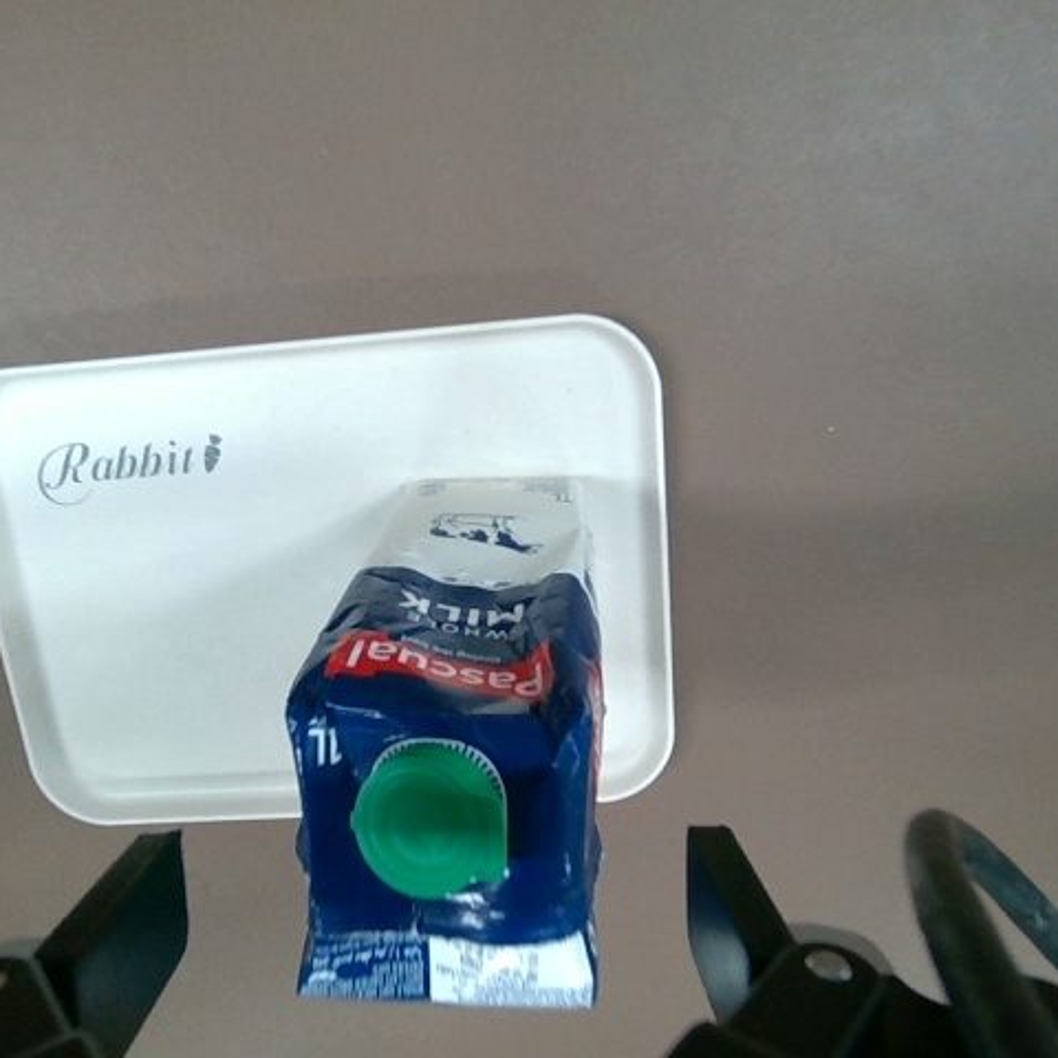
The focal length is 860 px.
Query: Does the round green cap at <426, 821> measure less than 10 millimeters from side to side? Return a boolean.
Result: False
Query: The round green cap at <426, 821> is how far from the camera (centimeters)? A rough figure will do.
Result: 17 centimeters
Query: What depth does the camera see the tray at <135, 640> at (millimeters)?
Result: 388 millimeters
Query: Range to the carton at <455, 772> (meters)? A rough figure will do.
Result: 0.17 meters
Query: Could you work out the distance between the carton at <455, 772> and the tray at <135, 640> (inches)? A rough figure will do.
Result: 10 inches
